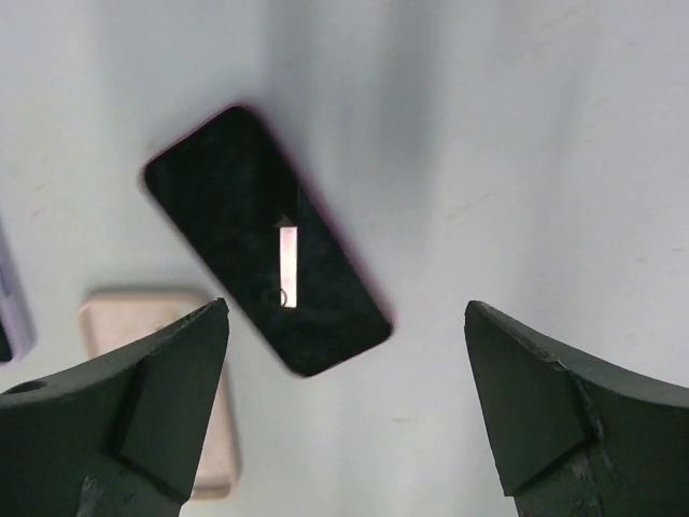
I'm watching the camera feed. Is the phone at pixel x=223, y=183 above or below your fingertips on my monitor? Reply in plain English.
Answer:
The phone at pixel x=223, y=183 appears above the fingertips in the picture.
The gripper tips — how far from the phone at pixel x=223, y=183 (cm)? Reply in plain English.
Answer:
The Euclidean distance from the gripper fingertips to the phone at pixel x=223, y=183 is 9.6 cm.
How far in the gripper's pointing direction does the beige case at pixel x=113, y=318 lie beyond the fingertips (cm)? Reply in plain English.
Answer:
The axial distance from the jaws to the beige case at pixel x=113, y=318 is 4.5 cm.
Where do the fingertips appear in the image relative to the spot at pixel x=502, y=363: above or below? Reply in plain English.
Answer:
In the image, the fingertips are above the spot at pixel x=502, y=363.
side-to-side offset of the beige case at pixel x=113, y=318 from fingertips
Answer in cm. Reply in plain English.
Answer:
For the fingers to line up with the beige case at pixel x=113, y=318, the hand should shift 13.4 cm to the left.
